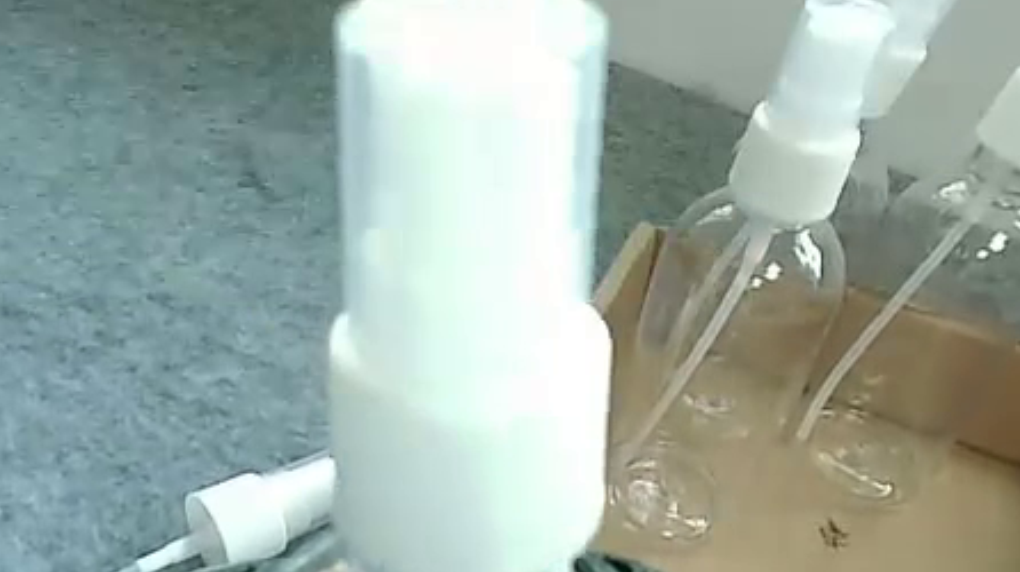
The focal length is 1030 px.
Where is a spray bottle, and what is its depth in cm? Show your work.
Location: (746, 284)
Edge pixels: (672, 229), (837, 302)
Size in pixels = sqrt((837 - 672)^2 + (302 - 229)^2) = 180 px
True size: about 4.2 cm
Distance = focal length * true size / size in pixels = 1030 * 4.2 / 180 = 24.0 cm
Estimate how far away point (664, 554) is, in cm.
27.5
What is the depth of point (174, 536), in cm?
26.3
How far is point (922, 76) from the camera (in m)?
0.43
